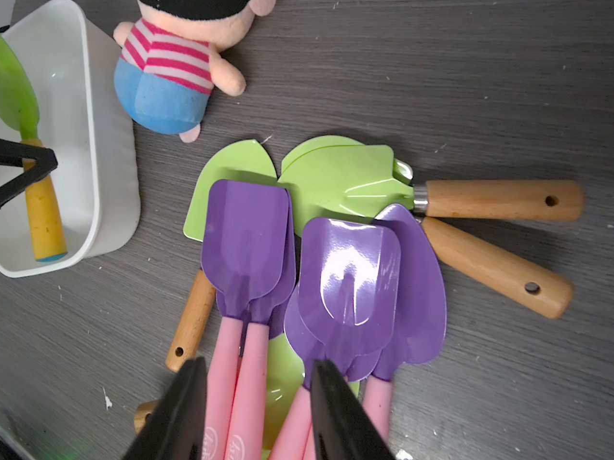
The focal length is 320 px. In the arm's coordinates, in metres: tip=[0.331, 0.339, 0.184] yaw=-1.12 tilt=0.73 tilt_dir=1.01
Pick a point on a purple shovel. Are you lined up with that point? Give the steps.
Purple shovel: pixel (243, 250)
Where the gripper would land, going straight down: (356, 298)
Gap right in the image: about -0.088 m
Gap up in the image: about 0.028 m
Image right, in the arm's axes = (cos(yaw), sin(yaw)) = (cos(-1.12), sin(-1.12)) = (0.436, -0.900)
Image up, in the arm's axes = (-sin(yaw), cos(yaw)) = (0.900, 0.436)
Move = gap right * image right + gap up * image up = -0.088 * (0.436, -0.900) + 0.028 * (0.900, 0.436) = (-0.013, 0.091) m
Target = tip + move = (0.331, 0.339) + (-0.013, 0.091) = (0.318, 0.430) m
Length of the move = sqrt((-0.013)^2 + 0.091^2) = 0.092 m
Lined up (within 0.02 m)? 0.092 >= 0.02, so no
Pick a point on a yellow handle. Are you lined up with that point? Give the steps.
Yellow handle: pixel (47, 234)
Where the gripper would land, going straight down: (356, 298)
Gap right in the image: about -0.240 m
Gap up in the image: about 0.039 m
Image right, in the arm's axes = (cos(yaw), sin(yaw)) = (cos(-1.12), sin(-1.12)) = (0.436, -0.900)
Image up, in the arm's axes = (-sin(yaw), cos(yaw)) = (0.900, 0.436)
Move = gap right * image right + gap up * image up = -0.240 * (0.436, -0.900) + 0.039 * (0.900, 0.436) = (-0.070, 0.233) m
Target = tip + move = (0.331, 0.339) + (-0.070, 0.233) = (0.261, 0.572) m
Length of the move = sqrt((-0.070)^2 + 0.233^2) = 0.243 m
Lined up (within 0.02 m)? 0.243 >= 0.02, so no
